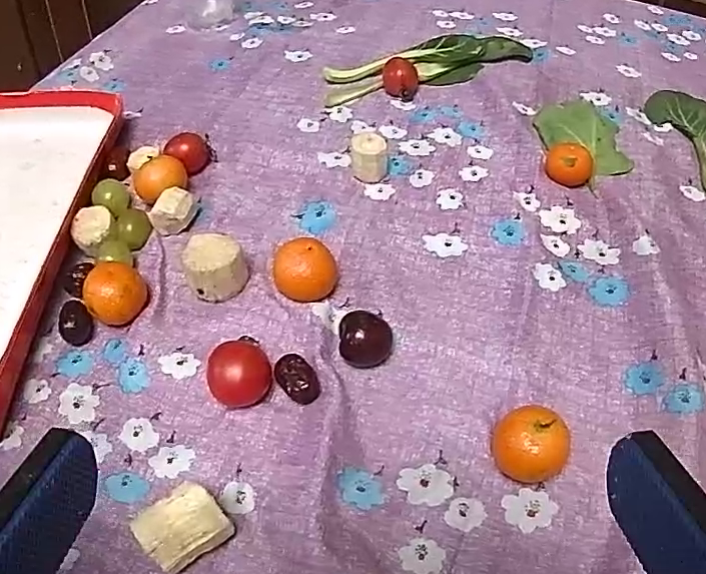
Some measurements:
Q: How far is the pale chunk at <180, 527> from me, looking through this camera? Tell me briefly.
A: Close to 233 millimeters.
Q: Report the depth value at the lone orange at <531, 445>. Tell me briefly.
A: It's 257 millimeters away.
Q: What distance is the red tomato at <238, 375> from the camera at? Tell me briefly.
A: Depth: 288 millimeters.
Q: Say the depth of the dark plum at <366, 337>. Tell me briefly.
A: It's about 308 millimeters away.
